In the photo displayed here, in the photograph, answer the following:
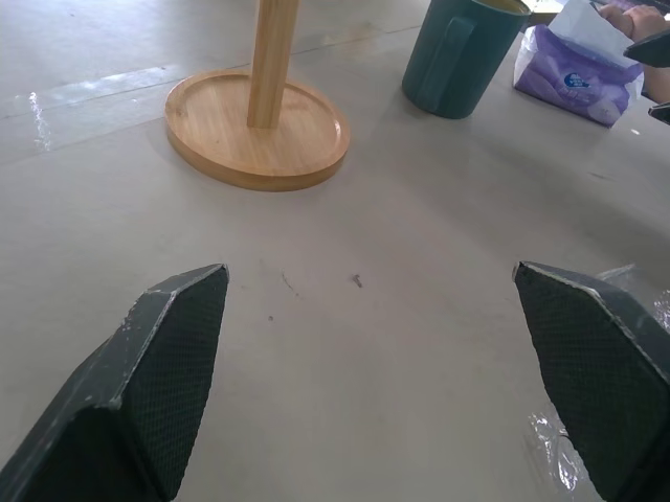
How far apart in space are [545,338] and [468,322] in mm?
119

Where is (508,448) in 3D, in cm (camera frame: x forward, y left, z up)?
(16.3, -6.9, -7.9)

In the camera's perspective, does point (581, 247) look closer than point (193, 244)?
No

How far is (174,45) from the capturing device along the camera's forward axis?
0.32 m

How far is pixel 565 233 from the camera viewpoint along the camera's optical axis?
10.88 inches

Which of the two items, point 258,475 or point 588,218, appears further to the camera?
point 588,218

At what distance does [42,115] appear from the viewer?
0.23m

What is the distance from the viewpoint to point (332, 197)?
245 millimetres

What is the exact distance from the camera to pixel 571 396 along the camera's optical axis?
77 mm

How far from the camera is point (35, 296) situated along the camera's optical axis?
0.509 ft

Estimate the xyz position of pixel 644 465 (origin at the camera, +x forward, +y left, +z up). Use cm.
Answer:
(6.1, -4.7, -3.3)

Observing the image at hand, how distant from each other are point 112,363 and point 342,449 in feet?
0.35

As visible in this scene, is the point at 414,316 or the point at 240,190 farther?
the point at 240,190

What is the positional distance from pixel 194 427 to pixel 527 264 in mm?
82

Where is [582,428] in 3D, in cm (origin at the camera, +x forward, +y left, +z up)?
(7.4, -4.5, -3.2)

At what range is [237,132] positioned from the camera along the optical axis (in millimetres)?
250

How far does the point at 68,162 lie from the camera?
0.685 feet

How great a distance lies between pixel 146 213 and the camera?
0.20 m

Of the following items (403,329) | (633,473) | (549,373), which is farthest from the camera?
(403,329)

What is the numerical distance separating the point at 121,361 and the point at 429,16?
33.1cm

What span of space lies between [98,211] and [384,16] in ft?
1.37

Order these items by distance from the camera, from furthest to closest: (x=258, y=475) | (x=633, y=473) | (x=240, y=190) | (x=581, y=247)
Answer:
(x=581, y=247), (x=240, y=190), (x=258, y=475), (x=633, y=473)

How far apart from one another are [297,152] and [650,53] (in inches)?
10.66
